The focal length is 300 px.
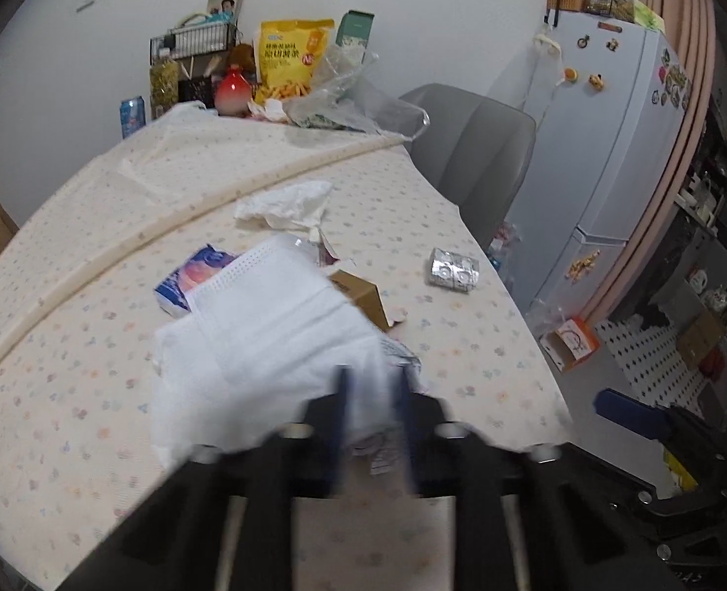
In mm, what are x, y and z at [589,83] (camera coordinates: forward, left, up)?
(630, -784, 749)

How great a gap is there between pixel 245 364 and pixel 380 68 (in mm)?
1097

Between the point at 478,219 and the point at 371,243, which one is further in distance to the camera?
the point at 478,219

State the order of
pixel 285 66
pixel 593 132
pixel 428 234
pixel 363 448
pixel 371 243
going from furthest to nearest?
pixel 593 132, pixel 285 66, pixel 428 234, pixel 371 243, pixel 363 448

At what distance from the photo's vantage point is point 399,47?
791 mm

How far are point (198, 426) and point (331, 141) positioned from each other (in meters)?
0.534

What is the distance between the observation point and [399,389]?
100mm

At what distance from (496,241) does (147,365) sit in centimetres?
119.4

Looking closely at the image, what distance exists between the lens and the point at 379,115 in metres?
0.560

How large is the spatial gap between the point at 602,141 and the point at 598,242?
0.391 meters

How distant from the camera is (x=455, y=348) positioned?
8.54 inches

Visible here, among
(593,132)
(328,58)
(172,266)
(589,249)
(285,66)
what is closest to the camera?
(172,266)

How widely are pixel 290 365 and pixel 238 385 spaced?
0.082 ft

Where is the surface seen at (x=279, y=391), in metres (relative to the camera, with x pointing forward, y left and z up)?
(0.118, 0.035, -0.040)

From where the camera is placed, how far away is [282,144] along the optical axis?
48.4 cm

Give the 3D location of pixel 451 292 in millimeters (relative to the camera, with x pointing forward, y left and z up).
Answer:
(262, -78, 3)

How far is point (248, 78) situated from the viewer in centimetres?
67.1

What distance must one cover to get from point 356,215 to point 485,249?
46.1 cm

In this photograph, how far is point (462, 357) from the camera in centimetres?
21.1

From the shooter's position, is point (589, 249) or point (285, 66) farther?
point (589, 249)

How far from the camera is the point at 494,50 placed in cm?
80.9

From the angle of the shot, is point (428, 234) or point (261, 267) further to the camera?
point (428, 234)

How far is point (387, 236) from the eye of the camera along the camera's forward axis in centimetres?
31.2
